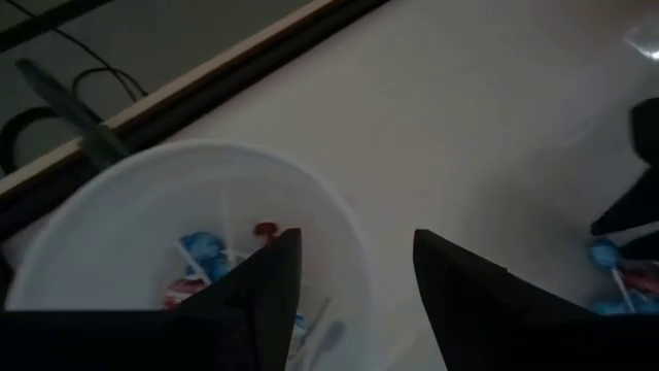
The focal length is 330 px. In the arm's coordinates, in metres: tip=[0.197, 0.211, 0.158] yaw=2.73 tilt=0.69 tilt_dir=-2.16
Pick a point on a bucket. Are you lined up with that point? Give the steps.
Bucket: at (188, 187)
Where the gripper would land if lowered vertically: (317, 279)
Gap right in the image ≈ -0.080 m
Gap up in the image ≈ 0.043 m
Image right, in the arm's axes = (cos(yaw), sin(yaw)) = (cos(2.73), sin(2.73)) = (-0.916, 0.400)
Image up, in the arm's axes = (-sin(yaw), cos(yaw)) = (-0.400, -0.916)
Move = gap right × image right + gap up × image up = -0.080 × (-0.916, 0.400) + 0.043 × (-0.400, -0.916) = (0.056, -0.071) m
Goal = tip + move = (0.197, 0.211) + (0.056, -0.071) = (0.253, 0.140) m
Distance to move = √(0.056² + (-0.071)²) = 0.090 m
Lined up (within 0.02 m)? 0.090 ≥ 0.02, so no
